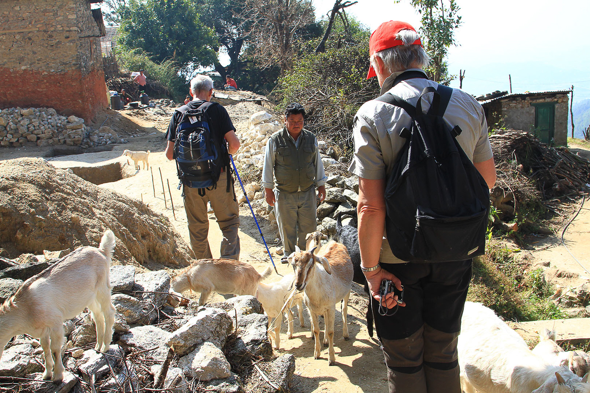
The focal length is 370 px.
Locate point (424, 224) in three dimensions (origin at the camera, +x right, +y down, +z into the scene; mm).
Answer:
(579, 126, 1667)

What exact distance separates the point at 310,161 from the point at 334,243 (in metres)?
1.11

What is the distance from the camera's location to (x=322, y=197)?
201 inches

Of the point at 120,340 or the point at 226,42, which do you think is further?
the point at 226,42

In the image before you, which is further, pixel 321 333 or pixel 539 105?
pixel 539 105

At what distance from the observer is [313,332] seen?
407 cm

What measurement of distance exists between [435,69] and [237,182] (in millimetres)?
10244

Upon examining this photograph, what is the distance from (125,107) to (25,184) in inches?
723

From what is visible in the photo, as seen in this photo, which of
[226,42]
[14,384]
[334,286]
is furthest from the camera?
[226,42]

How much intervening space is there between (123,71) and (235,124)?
50.8ft

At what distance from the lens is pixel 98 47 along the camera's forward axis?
17.8 meters

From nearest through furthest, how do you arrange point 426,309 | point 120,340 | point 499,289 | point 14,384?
1. point 426,309
2. point 14,384
3. point 120,340
4. point 499,289

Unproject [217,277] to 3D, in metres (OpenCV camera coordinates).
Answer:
(-0.85, 0.89, 4.07)

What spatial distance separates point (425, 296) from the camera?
193 cm

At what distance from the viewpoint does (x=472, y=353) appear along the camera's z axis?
2.79m

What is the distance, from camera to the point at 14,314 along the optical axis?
232cm

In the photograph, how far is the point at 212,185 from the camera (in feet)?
14.4

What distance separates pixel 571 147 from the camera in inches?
750

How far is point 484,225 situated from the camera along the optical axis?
174 centimetres

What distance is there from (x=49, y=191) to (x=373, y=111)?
4.65 meters

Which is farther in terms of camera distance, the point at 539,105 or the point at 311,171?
the point at 539,105

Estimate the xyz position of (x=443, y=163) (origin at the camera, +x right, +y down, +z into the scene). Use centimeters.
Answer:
(69, -16, 173)

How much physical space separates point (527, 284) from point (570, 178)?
22.4ft
